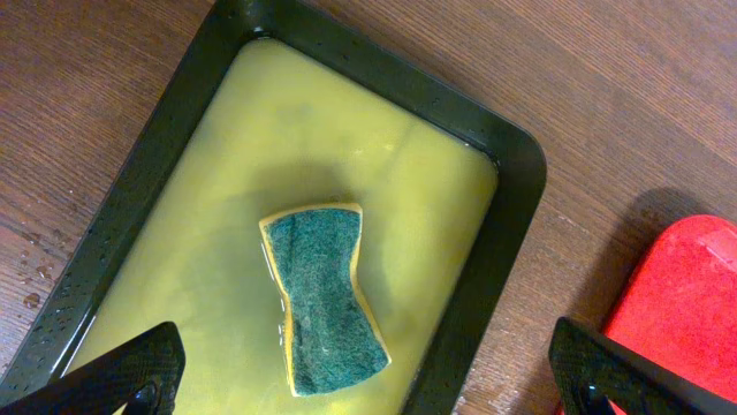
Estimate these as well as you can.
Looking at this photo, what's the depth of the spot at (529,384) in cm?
24.1 cm
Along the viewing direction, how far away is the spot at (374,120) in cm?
22.2 cm
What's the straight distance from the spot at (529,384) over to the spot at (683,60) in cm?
26.5 cm
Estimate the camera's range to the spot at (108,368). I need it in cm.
7.0 cm
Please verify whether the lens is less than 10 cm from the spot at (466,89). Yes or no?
no
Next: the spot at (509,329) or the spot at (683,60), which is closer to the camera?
the spot at (509,329)
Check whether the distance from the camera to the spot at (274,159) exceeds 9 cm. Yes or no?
yes
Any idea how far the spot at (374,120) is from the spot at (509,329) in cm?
15.7 cm
